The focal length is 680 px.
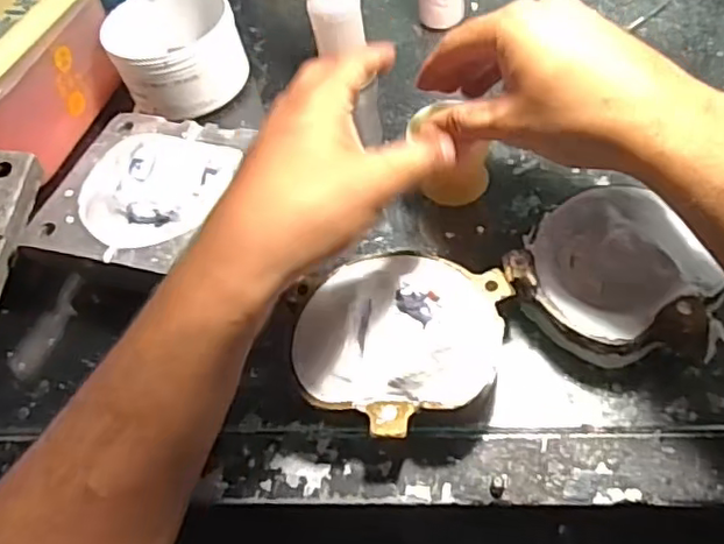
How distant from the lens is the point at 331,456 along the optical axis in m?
0.352

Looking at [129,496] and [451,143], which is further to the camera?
[451,143]

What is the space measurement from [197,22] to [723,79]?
0.387 meters

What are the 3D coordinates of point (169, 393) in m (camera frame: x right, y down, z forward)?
(-0.072, 0.045, 0.273)

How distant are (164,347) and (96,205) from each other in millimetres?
179

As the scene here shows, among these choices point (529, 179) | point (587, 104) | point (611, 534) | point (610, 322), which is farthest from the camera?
point (611, 534)

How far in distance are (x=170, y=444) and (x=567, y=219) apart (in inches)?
9.12

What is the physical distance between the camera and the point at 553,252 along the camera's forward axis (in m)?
0.363

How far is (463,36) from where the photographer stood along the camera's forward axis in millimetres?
323

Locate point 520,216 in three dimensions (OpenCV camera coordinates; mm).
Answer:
(99, -35, 413)

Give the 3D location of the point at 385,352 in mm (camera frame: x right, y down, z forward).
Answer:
(13, 39, 347)

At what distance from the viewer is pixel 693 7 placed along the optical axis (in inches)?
19.96

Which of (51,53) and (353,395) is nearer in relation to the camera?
(353,395)

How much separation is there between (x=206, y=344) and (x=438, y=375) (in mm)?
113

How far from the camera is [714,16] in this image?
0.496m

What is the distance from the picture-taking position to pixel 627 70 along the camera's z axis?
0.273 metres

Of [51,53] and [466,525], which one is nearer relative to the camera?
[51,53]

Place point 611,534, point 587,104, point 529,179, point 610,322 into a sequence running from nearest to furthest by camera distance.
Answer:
point 587,104, point 610,322, point 529,179, point 611,534

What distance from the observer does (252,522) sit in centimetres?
54.1

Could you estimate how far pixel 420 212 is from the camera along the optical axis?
1.401 feet

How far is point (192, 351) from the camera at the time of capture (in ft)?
0.897

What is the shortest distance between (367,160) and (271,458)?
0.157 meters

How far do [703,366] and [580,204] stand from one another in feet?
0.346
